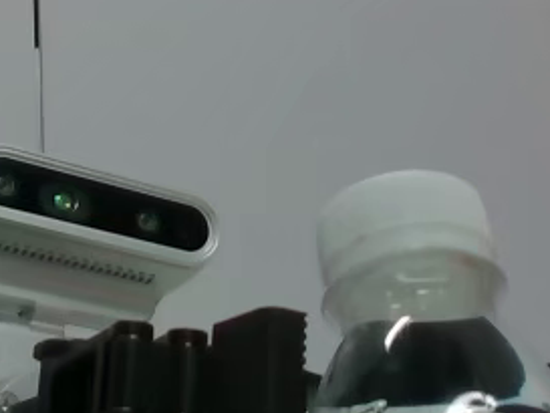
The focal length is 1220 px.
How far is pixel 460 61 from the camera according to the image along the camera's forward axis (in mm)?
883

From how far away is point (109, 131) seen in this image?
0.828 metres

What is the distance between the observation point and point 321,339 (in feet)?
2.852

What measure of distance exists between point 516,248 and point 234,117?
0.753ft

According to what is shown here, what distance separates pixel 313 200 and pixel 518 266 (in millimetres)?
162

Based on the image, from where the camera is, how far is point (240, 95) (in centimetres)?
84.8

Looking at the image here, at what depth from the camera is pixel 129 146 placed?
0.832m

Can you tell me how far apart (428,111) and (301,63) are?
0.324ft

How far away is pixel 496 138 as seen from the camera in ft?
2.927

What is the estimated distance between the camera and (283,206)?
85.9 cm

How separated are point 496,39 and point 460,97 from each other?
4.9 centimetres

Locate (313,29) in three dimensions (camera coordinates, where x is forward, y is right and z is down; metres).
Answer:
(0.857, 0.026, -0.123)

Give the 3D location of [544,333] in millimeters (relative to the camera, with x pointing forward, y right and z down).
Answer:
(909, 197, 94)

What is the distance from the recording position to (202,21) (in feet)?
2.752

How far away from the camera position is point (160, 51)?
32.79 inches

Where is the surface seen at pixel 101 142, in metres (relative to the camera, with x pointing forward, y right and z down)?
(0.827, -0.118, -0.044)
